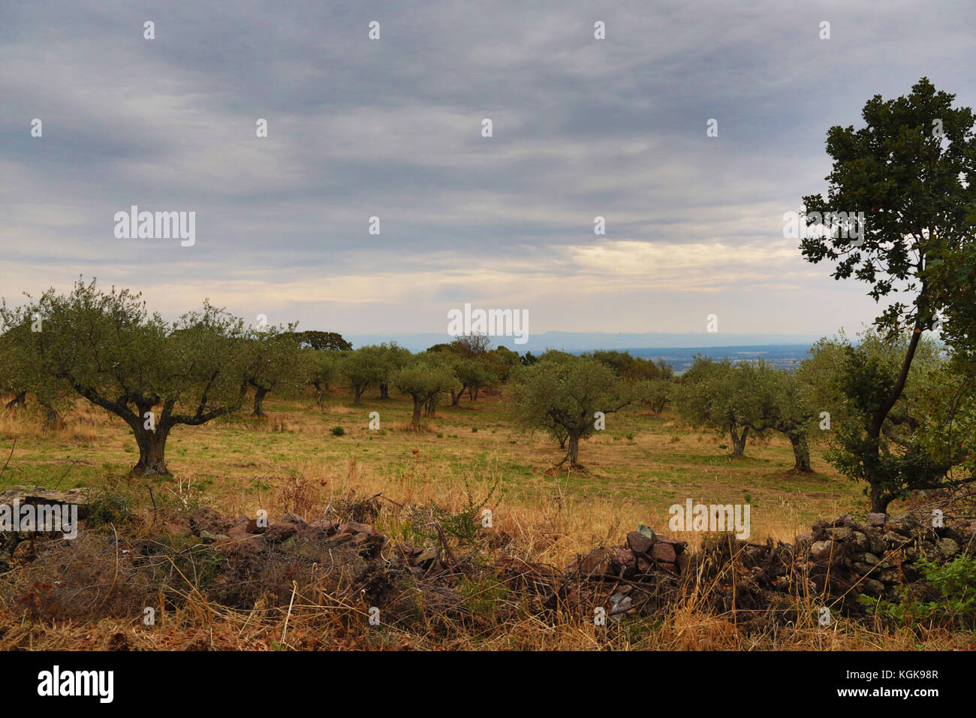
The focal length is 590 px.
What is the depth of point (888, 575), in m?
7.398
